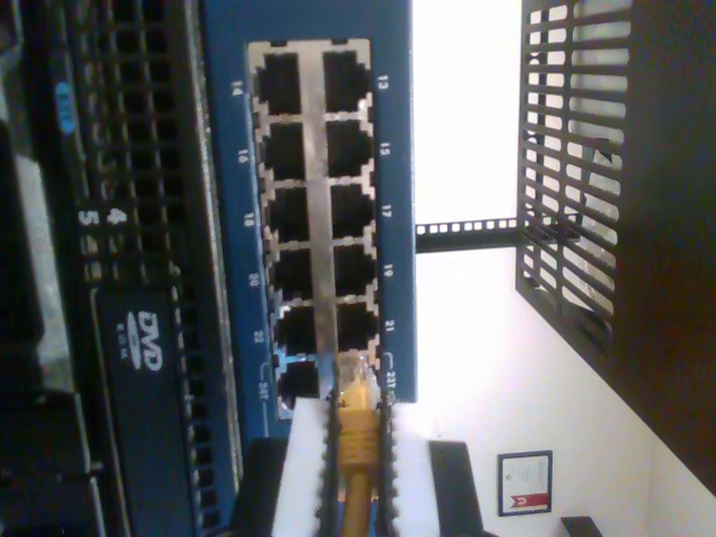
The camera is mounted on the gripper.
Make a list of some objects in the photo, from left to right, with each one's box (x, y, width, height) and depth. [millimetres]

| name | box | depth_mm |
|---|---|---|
| blue network switch | [204, 0, 212, 446] | 142 |
| black metal rack rail | [415, 217, 163, 37] | 909 |
| black vented rack shelf | [416, 0, 300, 493] | 399 |
| framed certificate | [498, 451, 55, 66] | 3108 |

